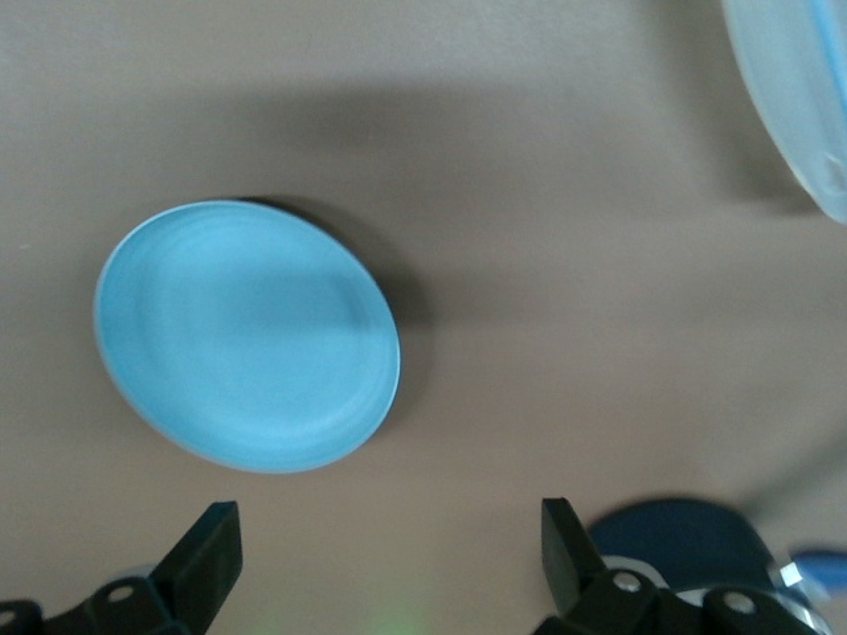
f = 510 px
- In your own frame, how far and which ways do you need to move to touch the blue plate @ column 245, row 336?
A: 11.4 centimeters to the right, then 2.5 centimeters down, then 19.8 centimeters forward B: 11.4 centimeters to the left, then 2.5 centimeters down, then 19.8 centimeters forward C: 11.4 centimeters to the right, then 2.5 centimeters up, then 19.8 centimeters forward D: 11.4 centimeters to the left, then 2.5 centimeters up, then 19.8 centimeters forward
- D: 11.4 centimeters to the left, then 2.5 centimeters up, then 19.8 centimeters forward
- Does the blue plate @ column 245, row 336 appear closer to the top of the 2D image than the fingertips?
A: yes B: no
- A: yes
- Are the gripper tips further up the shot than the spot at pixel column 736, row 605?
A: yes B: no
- A: yes
